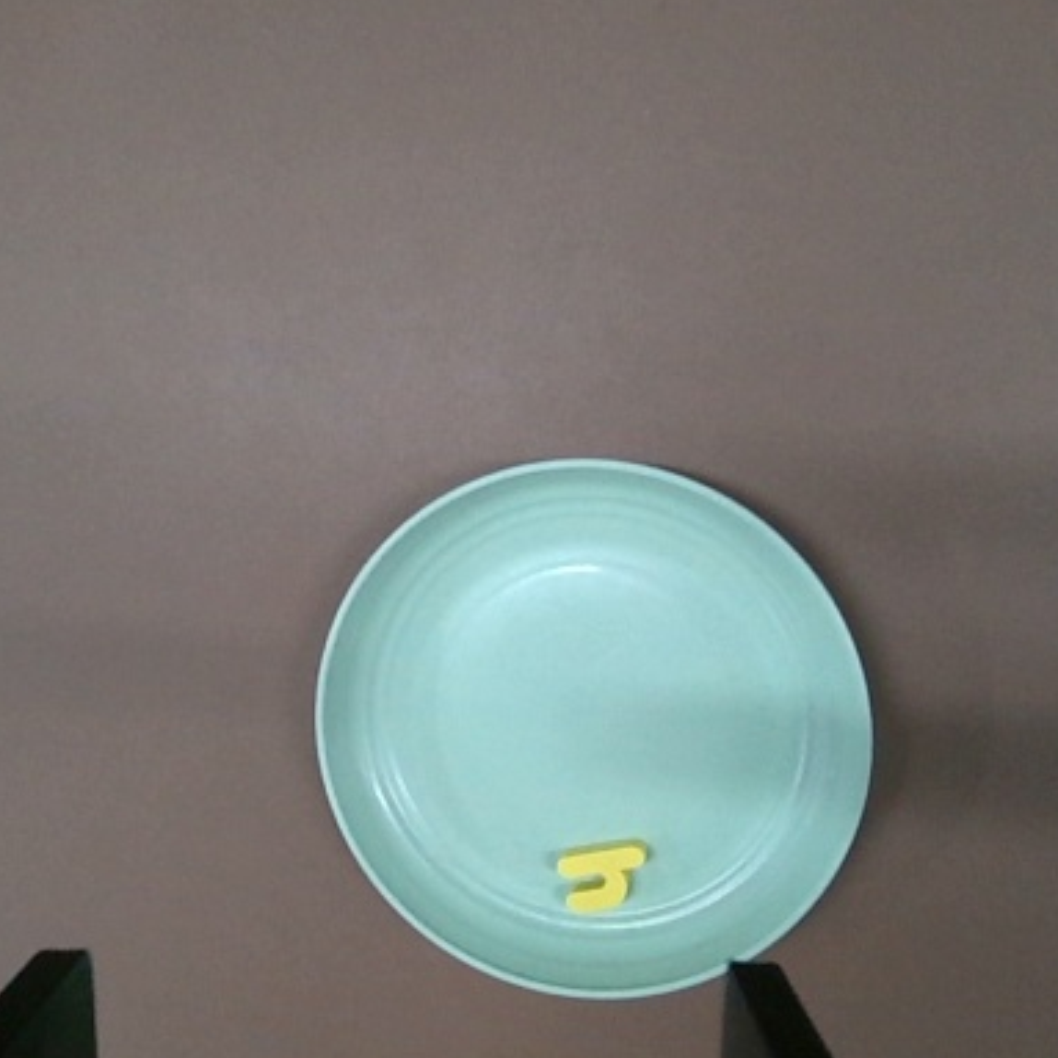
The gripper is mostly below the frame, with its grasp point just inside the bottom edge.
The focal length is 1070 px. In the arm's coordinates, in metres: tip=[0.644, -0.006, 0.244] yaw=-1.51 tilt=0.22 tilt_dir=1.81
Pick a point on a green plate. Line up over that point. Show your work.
Green plate: pixel (584, 664)
Going straight down, the gripper lands at: (594, 691)
Gap right in the image ≈ -0.004 m
Gap up in the image ≈ 0.010 m
Image right, in the arm's axes = (cos(yaw), sin(yaw)) = (cos(-1.51), sin(-1.51)) = (0.061, -0.998)
Image up, in the arm's axes = (-sin(yaw), cos(yaw)) = (0.998, 0.061)
Move = gap right × image right + gap up × image up = -0.004 × (0.061, -0.998) + 0.010 × (0.998, 0.061) = (0.010, 0.005) m
Goal = tip + move = (0.644, -0.006) + (0.010, 0.005) = (0.654, -0.001) m
Length of the move = √(0.010² + 0.005²) = 0.011 m
Lined up already (within 0.02 m)? 0.011 < 0.02, so yes
